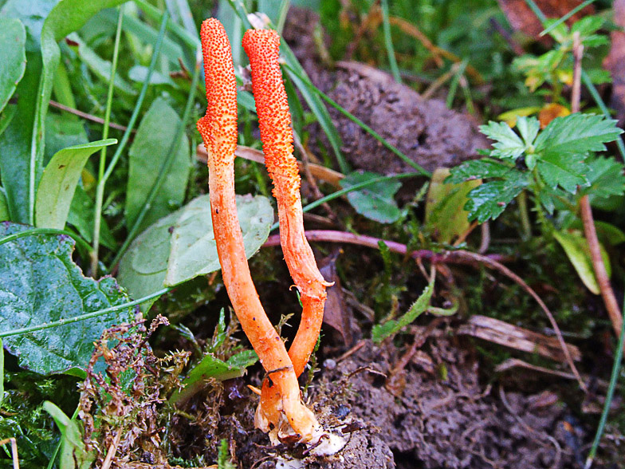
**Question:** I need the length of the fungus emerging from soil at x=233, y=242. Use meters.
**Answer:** ~0.046 meters

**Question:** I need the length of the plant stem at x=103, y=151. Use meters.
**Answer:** ~0.038 meters

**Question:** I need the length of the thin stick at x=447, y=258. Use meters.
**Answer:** ~0.052 meters

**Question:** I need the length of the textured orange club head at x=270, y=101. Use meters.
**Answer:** ~0.018 meters

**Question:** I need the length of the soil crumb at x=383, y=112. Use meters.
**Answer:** ~0.035 meters

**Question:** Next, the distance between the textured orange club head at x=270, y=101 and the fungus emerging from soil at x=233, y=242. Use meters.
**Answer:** ~0.016 meters

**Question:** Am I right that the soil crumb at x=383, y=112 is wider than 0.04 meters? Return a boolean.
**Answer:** False

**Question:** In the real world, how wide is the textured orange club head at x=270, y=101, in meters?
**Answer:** ~0.003 meters

